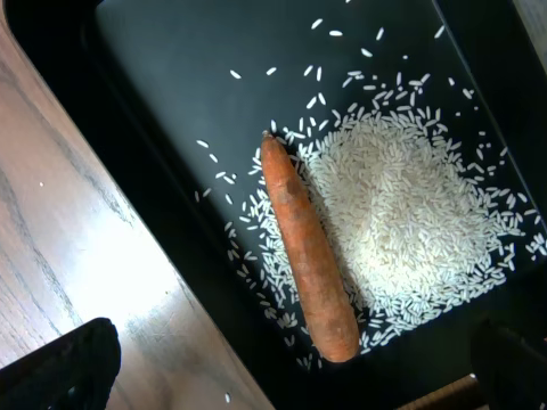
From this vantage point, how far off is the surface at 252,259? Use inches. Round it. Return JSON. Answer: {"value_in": 9}
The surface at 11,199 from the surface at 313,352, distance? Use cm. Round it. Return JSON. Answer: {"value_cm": 21}
